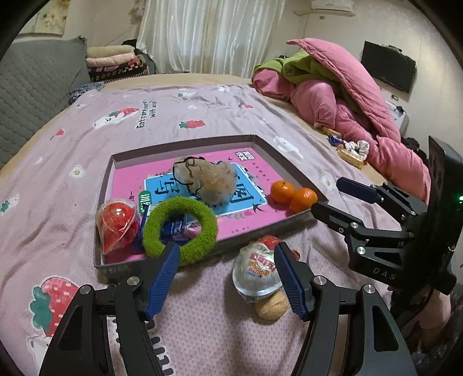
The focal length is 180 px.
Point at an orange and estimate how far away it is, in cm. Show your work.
Position in the image: (282, 191)
Opposite edges: (270, 189), (293, 195)
Size in the image = sqrt((293 - 270)^2 + (195 - 189)^2) = 24 px
True size: about 3.4 cm
Depth = focal length * true size / size in the image = 180 * 3.4 / 24 = 25.5 cm
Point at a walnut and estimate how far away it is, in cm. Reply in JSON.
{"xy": [270, 308], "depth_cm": 14.0}
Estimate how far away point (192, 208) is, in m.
0.18
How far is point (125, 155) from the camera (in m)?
0.28
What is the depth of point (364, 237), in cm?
10.9
